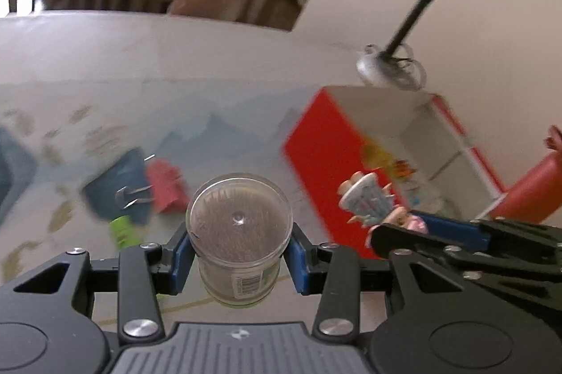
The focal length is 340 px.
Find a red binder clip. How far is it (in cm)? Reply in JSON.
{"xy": [165, 185], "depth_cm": 30.6}
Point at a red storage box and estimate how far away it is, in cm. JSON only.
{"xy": [325, 143], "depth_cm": 35.5}
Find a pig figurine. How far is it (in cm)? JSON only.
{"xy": [369, 199], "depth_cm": 18.2}
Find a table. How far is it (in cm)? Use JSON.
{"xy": [109, 54], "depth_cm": 43.1}
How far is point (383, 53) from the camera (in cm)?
68.8
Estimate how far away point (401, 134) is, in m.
0.544
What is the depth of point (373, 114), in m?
0.452
